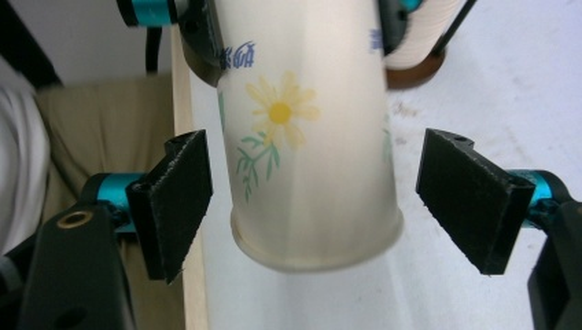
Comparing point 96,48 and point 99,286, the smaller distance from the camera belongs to point 99,286.
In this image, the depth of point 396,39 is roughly 122 mm.
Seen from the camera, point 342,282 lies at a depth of 197 mm.
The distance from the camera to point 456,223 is 90 mm.
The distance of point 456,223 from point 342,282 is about 124 mm.
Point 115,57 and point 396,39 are 1215 mm apart.
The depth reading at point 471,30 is 298 mm.
